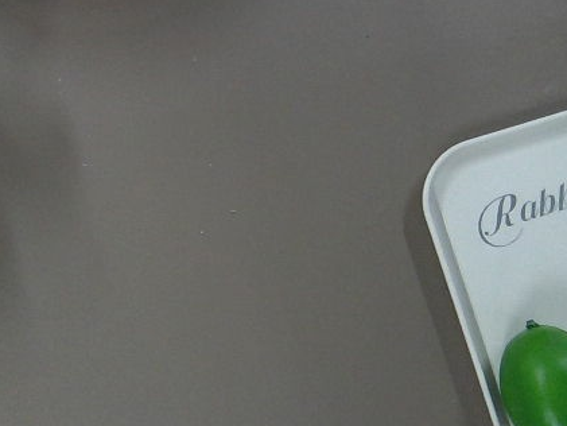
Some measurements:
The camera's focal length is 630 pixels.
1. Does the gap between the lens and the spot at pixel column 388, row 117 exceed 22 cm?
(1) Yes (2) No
(1) Yes
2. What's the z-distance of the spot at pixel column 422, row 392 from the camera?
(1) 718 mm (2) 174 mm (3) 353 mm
(3) 353 mm
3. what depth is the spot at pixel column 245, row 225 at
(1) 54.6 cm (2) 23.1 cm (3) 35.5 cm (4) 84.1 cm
(3) 35.5 cm
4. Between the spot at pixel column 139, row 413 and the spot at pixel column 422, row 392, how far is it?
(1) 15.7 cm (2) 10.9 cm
(1) 15.7 cm
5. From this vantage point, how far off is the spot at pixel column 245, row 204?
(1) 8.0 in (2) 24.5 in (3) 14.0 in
(3) 14.0 in
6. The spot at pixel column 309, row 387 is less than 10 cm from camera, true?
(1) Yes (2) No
(2) No
